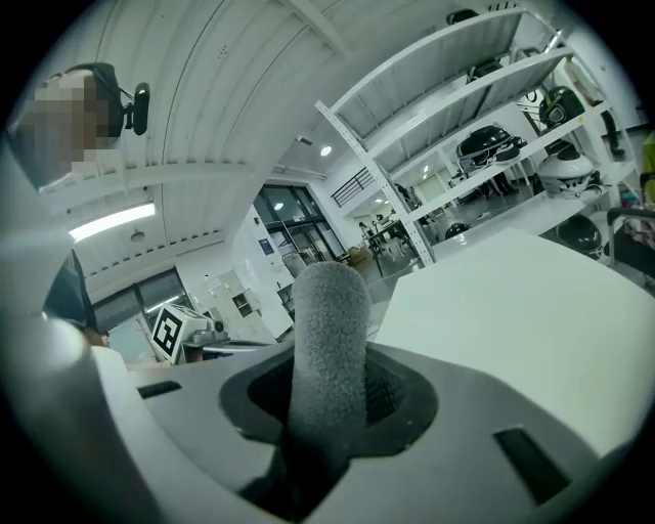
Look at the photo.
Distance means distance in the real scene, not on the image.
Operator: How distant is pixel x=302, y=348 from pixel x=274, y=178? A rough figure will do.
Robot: I get 20 ft.
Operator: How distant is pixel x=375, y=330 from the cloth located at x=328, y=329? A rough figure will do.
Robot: I get 6 ft.
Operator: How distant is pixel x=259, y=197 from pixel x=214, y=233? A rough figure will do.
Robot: I get 8 ft.
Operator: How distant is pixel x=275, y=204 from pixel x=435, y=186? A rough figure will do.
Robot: I get 21 ft.
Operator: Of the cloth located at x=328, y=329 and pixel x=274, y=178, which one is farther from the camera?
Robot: Pixel x=274, y=178 is further away.
